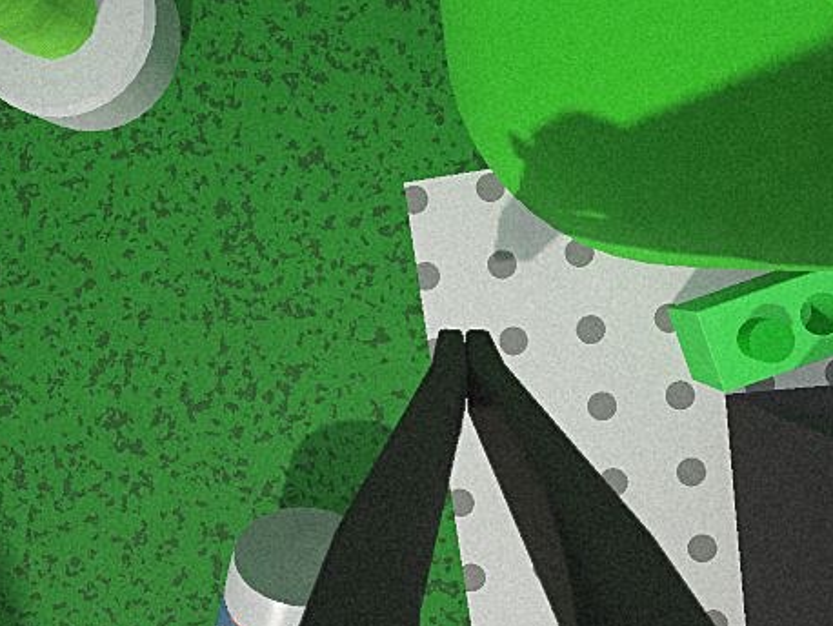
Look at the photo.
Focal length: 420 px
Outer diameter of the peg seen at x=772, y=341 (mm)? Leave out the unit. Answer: 18
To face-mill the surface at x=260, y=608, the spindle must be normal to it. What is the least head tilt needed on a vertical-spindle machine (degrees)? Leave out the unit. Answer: 14
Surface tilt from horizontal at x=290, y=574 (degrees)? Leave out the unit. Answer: 90
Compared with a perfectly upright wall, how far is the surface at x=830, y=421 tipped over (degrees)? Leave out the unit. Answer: 0
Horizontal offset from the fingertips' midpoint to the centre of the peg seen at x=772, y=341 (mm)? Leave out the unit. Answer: 123
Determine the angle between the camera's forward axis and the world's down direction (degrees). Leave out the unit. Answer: 6
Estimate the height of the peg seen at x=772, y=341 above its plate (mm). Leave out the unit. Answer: 7
